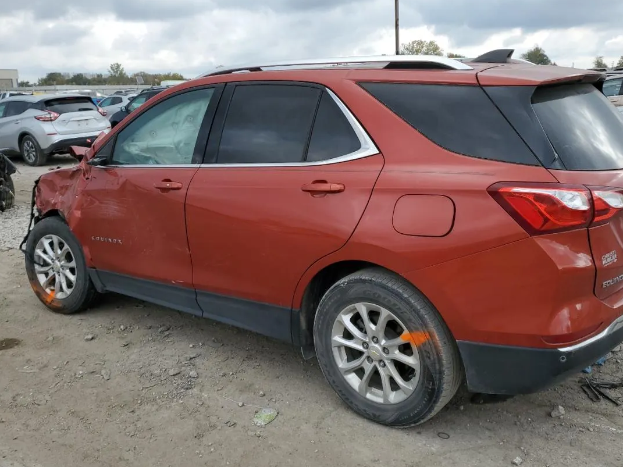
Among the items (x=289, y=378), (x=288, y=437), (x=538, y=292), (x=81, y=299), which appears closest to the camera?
(x=538, y=292)

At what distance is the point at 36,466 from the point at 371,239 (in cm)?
193

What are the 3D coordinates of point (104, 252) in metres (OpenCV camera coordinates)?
(-1.48, 0.14, 4.32)

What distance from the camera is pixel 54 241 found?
4.76 metres

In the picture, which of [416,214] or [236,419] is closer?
[416,214]

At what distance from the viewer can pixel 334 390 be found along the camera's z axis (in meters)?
3.29

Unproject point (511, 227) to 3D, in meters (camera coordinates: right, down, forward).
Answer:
(0.84, -0.02, 2.47)

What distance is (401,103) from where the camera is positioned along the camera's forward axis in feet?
9.55

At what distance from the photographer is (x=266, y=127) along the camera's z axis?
339 centimetres

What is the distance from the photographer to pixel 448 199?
262cm

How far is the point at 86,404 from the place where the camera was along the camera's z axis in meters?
3.46

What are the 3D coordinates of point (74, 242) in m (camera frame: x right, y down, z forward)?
(-1.79, 0.07, 4.58)

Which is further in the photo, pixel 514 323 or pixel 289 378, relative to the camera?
pixel 289 378

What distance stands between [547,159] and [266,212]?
4.82ft

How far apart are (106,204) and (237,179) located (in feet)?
4.26

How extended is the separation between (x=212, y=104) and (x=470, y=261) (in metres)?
1.95

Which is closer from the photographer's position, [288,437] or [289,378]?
[288,437]

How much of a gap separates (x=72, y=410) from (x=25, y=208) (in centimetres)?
663

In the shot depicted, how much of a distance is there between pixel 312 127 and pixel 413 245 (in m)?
0.93

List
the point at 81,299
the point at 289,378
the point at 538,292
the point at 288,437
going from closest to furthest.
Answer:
the point at 538,292, the point at 288,437, the point at 289,378, the point at 81,299

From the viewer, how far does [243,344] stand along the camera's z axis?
13.6 ft

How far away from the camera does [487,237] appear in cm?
252

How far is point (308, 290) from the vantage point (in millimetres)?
3215
